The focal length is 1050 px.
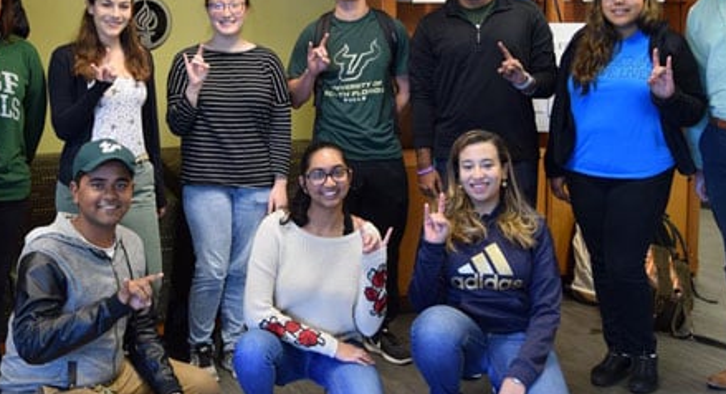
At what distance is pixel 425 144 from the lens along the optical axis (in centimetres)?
413

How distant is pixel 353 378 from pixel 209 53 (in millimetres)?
1343

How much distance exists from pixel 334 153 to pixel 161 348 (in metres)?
0.80

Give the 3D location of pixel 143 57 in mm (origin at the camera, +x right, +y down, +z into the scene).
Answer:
(-763, -485, 3577)

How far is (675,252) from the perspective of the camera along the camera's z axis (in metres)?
5.02

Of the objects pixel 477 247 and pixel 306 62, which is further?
pixel 306 62

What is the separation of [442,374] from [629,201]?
99 cm

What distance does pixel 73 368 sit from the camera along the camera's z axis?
2.83 meters

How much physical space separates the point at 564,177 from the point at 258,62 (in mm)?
1206

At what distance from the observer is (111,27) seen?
11.4ft

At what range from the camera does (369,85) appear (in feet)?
13.1

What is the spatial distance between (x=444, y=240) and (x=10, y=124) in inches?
56.9

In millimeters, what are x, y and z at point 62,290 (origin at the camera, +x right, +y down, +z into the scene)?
(-801, 250, 2752)

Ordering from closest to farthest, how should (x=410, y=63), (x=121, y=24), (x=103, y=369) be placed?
(x=103, y=369), (x=121, y=24), (x=410, y=63)

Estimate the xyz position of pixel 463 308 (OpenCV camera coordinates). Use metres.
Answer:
(0.32, 0.35, 3.39)

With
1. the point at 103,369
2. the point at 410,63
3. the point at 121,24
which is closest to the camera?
the point at 103,369

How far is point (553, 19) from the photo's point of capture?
206 inches

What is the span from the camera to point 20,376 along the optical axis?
2815 millimetres

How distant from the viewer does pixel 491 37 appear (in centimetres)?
400

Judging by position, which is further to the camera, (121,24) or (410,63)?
(410,63)

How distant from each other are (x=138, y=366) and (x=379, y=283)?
80 centimetres

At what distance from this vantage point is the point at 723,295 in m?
5.30
